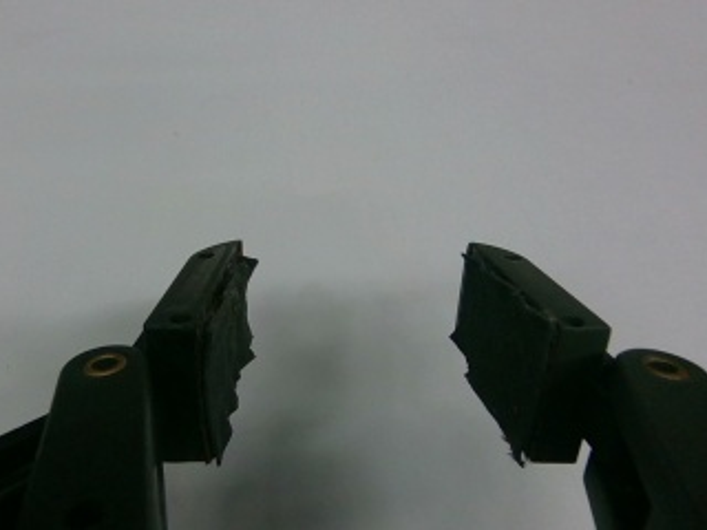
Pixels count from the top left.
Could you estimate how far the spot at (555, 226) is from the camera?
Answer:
18.6 cm
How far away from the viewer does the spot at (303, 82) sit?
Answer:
21.1 cm
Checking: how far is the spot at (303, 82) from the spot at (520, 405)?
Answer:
17.2 cm
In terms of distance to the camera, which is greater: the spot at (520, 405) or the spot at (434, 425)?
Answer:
the spot at (434, 425)
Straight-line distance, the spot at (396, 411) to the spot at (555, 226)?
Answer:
9.8 cm
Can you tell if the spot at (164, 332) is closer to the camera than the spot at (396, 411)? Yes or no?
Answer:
yes
